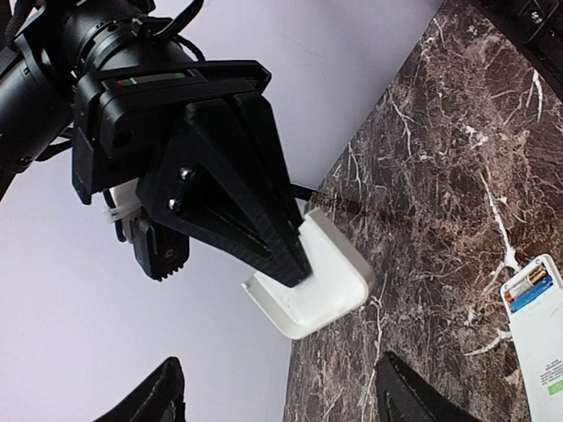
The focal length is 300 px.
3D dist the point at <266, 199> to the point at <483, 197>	10 in
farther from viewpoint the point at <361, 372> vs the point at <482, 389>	the point at <361, 372>
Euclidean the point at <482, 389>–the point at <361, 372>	9 in
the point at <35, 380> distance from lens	19 in
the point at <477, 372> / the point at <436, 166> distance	10 in
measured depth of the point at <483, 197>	10 in
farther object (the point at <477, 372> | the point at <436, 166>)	the point at <436, 166>
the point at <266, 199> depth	4 in
